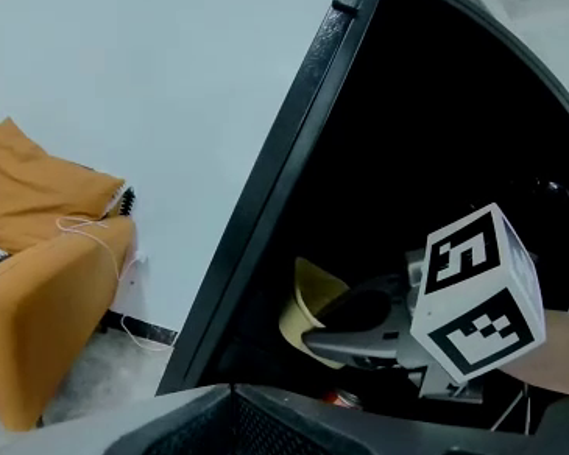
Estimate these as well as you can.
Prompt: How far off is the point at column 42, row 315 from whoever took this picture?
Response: 9.5 inches

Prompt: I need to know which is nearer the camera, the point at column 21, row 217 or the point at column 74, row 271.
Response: the point at column 74, row 271

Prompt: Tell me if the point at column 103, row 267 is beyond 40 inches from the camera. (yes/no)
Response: no

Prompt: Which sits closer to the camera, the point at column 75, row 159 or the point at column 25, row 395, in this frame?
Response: the point at column 25, row 395

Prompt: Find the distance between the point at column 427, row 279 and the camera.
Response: 6.2 inches

